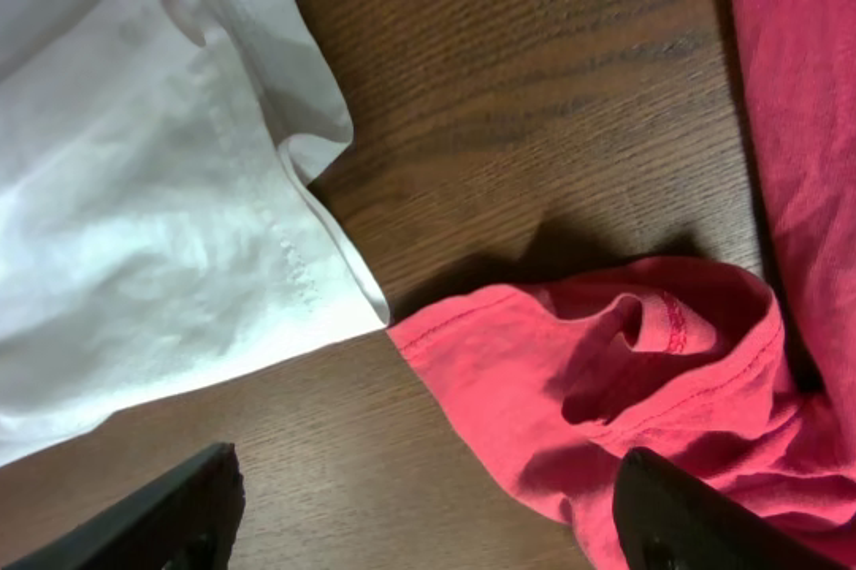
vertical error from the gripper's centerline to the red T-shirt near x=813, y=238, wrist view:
2 centimetres up
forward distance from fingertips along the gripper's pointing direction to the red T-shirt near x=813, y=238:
7 centimetres
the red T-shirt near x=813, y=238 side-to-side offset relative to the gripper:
11 centimetres to the right
